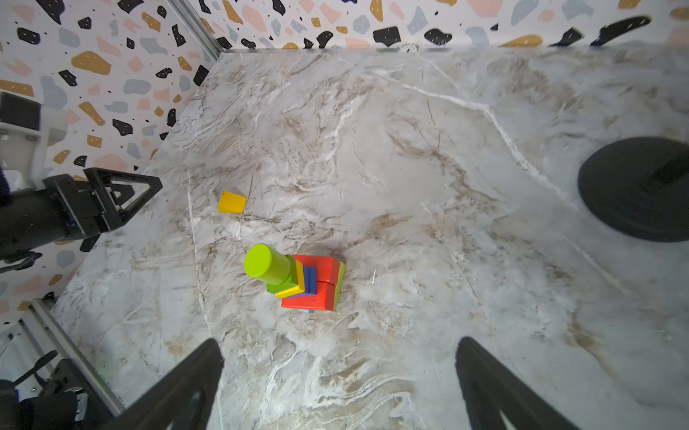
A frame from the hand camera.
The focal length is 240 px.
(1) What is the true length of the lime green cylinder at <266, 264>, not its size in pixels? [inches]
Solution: 1.7 inches.
